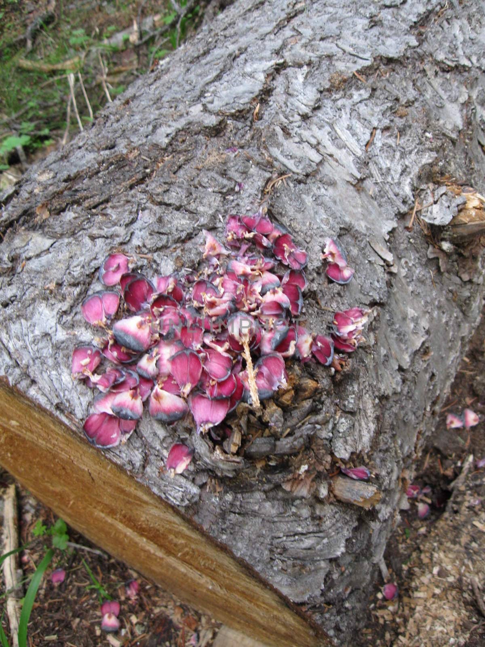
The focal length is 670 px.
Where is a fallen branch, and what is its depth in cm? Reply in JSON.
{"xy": [50, 66], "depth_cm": 119.0}
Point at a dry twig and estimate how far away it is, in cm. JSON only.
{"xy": [74, 99], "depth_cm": 107.8}
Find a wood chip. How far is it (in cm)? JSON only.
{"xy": [355, 491], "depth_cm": 53.5}
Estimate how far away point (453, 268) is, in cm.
64.8
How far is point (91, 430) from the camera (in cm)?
50.3
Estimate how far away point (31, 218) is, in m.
0.584
